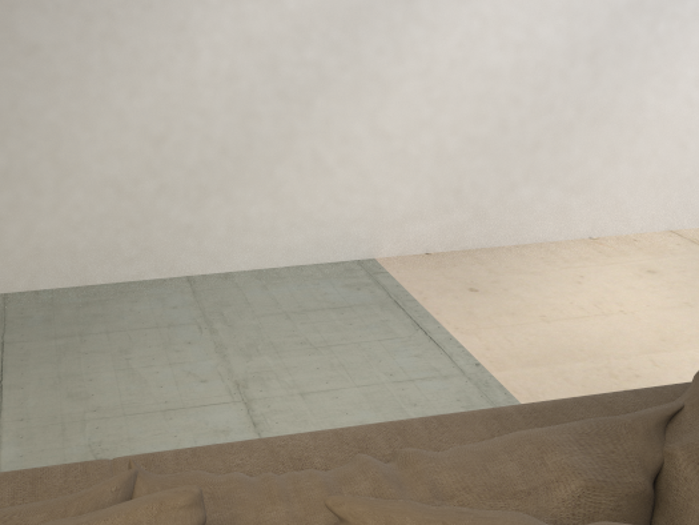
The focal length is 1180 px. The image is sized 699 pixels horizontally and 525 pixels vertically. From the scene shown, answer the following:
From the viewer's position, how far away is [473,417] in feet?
4.60

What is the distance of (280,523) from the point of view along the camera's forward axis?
1152 millimetres

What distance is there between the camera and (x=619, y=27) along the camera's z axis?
414 cm

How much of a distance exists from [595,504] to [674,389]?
0.32m

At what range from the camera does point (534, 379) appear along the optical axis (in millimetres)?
3121

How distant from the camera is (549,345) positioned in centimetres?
334

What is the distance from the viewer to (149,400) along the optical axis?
9.92 ft

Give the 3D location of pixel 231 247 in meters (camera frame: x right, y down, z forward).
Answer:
(-0.40, -0.05, 3.99)

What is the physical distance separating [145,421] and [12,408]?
35cm

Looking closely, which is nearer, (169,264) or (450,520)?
(450,520)

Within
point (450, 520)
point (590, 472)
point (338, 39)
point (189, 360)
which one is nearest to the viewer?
point (450, 520)

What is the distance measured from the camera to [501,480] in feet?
3.95

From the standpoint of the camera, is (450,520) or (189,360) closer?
(450,520)

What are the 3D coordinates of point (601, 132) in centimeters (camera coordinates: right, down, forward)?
(91, -47, 424)

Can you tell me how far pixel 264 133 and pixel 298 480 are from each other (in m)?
2.78

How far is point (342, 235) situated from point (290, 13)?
2.58 ft

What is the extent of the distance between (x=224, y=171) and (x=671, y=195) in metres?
1.68

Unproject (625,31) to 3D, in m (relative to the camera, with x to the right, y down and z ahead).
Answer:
(0.99, -0.82, 4.15)

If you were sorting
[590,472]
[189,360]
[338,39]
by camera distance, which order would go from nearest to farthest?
[590,472] → [189,360] → [338,39]

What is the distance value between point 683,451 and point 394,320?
2.30 m

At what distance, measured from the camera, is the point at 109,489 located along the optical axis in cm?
117

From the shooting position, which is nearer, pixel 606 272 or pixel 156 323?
pixel 156 323

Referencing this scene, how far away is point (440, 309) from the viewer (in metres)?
3.63
